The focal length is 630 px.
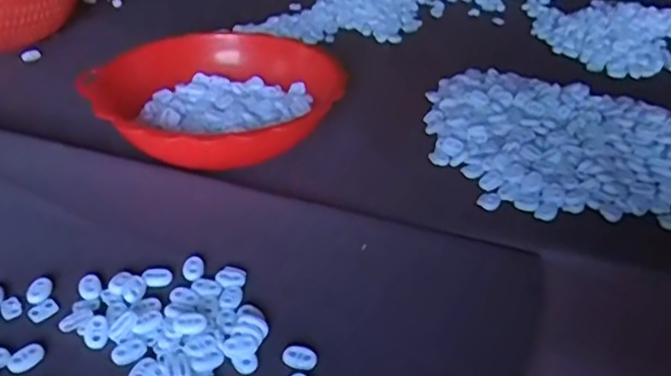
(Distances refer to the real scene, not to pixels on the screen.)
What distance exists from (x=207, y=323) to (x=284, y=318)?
0.053 m

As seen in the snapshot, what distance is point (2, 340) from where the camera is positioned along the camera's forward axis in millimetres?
424

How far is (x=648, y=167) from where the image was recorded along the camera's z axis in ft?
2.011

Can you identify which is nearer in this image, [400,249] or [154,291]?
[154,291]

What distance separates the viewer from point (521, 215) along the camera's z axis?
1.881ft

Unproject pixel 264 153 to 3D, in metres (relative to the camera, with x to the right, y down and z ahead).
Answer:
(-0.063, -0.031, 0.562)

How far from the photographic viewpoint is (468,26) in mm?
1030

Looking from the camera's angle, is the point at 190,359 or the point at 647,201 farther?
the point at 647,201

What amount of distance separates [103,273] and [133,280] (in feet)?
0.104

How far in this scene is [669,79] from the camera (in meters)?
0.865

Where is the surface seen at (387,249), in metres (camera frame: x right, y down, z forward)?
(0.042, 0.051, 0.518)

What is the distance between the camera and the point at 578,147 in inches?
25.26

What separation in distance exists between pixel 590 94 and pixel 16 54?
715mm

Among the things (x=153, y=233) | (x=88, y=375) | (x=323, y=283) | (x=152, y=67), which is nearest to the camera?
(x=88, y=375)

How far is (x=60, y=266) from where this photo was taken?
48.5 cm

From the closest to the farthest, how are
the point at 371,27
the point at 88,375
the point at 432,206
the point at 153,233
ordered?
the point at 88,375 < the point at 153,233 < the point at 432,206 < the point at 371,27

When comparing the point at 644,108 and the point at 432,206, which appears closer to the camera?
the point at 432,206

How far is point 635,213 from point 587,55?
0.362 meters

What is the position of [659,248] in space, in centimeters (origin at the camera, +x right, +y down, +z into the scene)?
(28.1, 5.2, 55.0)

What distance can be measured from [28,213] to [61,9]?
1.548ft

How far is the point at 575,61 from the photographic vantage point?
0.884 metres

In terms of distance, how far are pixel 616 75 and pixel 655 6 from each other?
18.9 cm

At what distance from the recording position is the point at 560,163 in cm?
62.7
